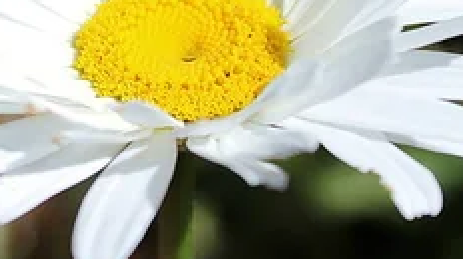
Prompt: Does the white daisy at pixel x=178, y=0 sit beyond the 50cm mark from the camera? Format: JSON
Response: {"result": false}

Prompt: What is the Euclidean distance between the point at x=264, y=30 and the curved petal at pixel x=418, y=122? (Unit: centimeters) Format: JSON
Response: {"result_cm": 3.3}

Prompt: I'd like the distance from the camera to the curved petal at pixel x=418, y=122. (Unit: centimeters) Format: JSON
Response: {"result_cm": 19.2}

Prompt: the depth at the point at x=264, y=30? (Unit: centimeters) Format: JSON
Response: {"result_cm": 22.0}

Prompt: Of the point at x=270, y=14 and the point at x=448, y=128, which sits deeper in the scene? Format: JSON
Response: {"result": "point at x=270, y=14"}

